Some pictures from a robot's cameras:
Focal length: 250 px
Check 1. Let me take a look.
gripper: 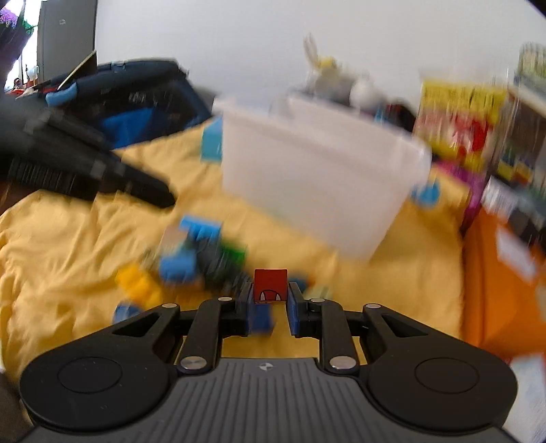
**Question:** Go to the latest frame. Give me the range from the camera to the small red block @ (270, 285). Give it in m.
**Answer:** 0.143m, roughly.

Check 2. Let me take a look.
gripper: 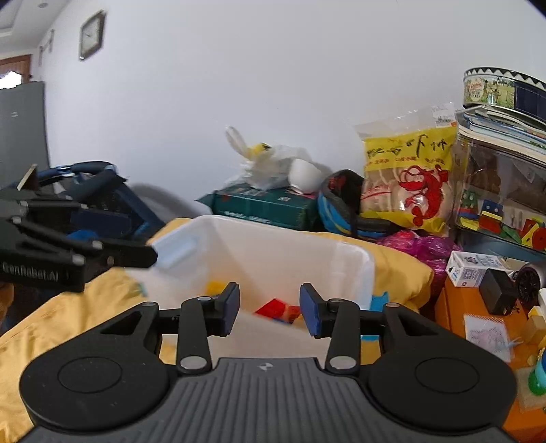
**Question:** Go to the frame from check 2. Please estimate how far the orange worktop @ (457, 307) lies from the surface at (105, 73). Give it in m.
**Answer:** That's roughly 1.665m.

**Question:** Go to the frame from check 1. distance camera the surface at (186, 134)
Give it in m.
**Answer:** It's 0.509m away.

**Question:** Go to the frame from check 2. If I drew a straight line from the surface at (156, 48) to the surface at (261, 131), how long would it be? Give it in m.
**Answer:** They're about 0.642m apart.

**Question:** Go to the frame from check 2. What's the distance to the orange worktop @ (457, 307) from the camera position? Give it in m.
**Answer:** It's about 0.289m away.

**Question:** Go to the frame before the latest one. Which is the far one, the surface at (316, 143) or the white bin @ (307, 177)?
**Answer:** The white bin @ (307, 177) is further away.

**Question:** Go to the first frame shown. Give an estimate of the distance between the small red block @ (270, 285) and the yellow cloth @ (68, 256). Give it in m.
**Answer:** They're about 0.261m apart.

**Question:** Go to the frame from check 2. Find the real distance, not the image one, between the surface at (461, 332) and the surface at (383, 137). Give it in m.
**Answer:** They're about 0.498m apart.

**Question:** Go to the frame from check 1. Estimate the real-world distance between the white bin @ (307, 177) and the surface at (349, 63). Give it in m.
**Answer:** Somewhere around 0.633m.

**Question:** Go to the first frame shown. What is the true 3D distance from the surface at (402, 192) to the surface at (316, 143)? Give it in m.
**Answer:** About 0.100m apart.

